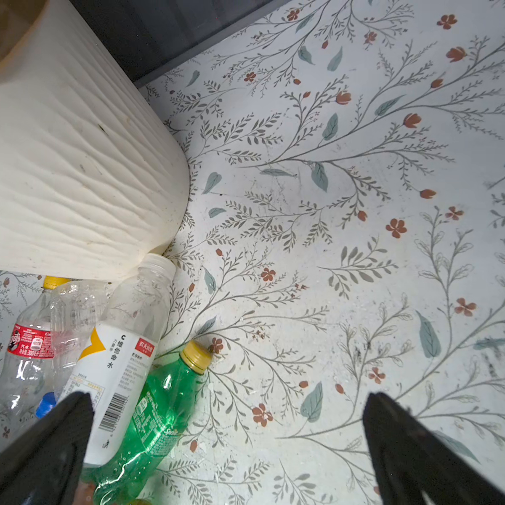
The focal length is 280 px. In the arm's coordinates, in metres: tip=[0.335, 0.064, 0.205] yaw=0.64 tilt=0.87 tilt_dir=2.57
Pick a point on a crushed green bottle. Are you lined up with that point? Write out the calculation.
Crushed green bottle: pixel (160, 419)
Where the gripper would land if lowered vertically: (306, 369)
Error right in the picture ≈ -0.130 m
Error up in the picture ≈ -0.039 m
Picture right, in the arm's axes = (cos(yaw), sin(yaw)) = (cos(0.64), sin(0.64)) = (0.802, 0.597)
Picture up, in the arm's axes = (-sin(yaw), cos(yaw)) = (-0.597, 0.802)
Move = error right * picture right + error up * picture up = -0.130 * (0.802, 0.597) + (-0.039) * (-0.597, 0.802) = (-0.081, -0.109) m
Target = tip + move = (0.335, 0.064) + (-0.081, -0.109) = (0.254, -0.045) m
Distance to move = sqrt((-0.081)^2 + (-0.109)^2) = 0.136 m
Lined up (within 0.02 m)? 0.136 >= 0.02, so no
